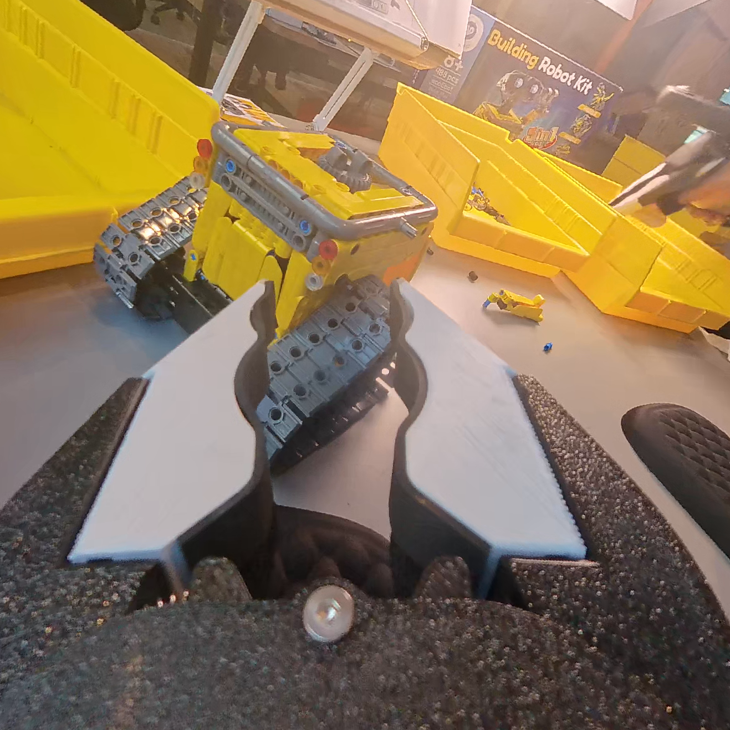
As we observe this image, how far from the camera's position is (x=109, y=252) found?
22.2 centimetres

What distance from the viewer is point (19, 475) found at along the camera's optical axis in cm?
16.7

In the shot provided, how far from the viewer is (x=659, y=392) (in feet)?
1.567

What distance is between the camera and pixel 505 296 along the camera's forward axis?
0.436 m

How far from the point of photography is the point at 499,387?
0.094 metres

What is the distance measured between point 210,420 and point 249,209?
138mm

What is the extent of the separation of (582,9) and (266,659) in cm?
92.6

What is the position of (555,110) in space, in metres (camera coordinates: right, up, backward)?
(0.313, 0.426, -0.724)

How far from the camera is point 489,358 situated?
0.102 meters

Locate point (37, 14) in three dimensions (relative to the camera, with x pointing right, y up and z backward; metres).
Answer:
(-0.237, 0.255, -0.290)

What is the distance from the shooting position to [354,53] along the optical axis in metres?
1.820

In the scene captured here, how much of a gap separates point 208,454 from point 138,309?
0.192 meters

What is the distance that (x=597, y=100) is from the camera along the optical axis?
0.723 metres

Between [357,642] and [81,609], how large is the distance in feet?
0.114

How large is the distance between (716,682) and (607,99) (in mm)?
896

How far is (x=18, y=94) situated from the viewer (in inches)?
12.78

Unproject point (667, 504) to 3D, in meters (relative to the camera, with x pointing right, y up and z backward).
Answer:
(0.215, -0.096, -0.341)
